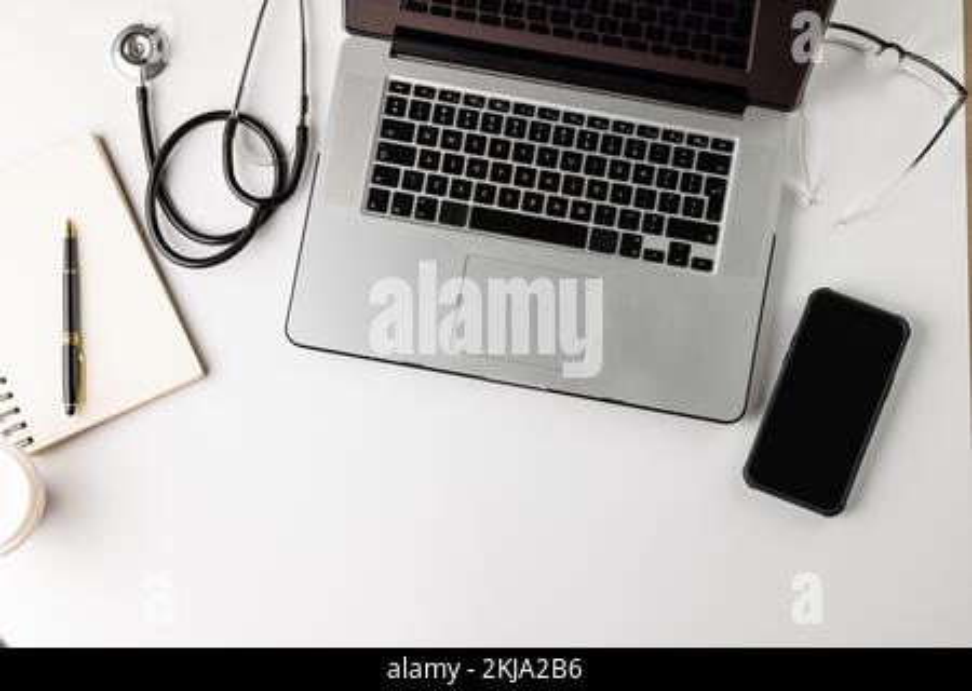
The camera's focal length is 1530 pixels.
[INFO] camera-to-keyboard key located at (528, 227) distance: 1.15m
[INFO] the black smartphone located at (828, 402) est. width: 0.08m
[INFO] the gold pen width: 0.01m
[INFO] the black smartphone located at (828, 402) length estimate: 0.16m
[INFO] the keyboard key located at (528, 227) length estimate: 0.09m
